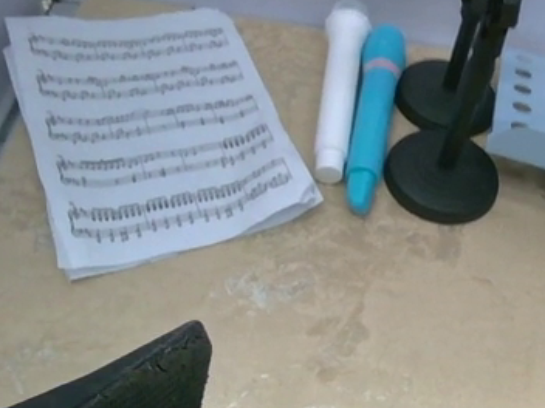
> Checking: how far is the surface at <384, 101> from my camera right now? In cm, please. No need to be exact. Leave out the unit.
64
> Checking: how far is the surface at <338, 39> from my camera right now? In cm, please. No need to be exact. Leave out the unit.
68
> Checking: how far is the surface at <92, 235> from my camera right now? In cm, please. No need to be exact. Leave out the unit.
56
